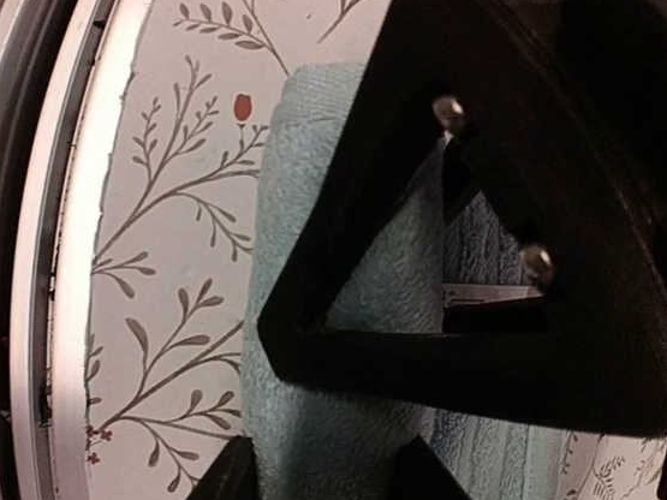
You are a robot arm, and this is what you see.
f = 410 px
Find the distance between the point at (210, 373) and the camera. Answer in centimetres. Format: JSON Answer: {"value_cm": 11.4}
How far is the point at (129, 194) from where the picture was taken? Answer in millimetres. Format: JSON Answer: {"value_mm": 107}
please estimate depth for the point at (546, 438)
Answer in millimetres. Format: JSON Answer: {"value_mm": 135}
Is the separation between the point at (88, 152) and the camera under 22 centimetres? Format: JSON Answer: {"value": true}
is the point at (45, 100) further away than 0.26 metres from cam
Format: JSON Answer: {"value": false}
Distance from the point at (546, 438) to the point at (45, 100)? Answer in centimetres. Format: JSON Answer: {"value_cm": 22.6}
